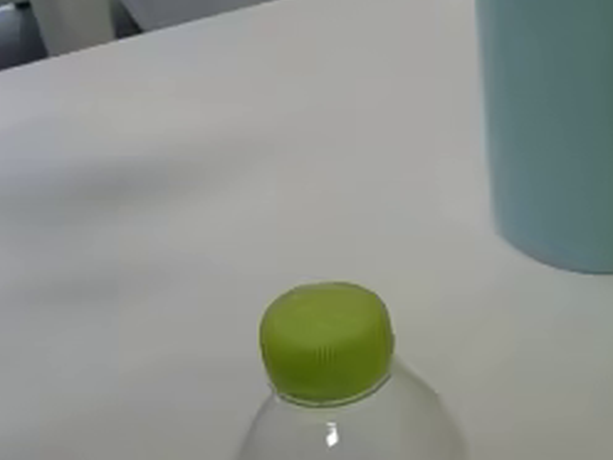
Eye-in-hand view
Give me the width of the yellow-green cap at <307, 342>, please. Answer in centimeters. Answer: 3.0 cm
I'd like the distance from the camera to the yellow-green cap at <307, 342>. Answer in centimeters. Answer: 22.2 cm
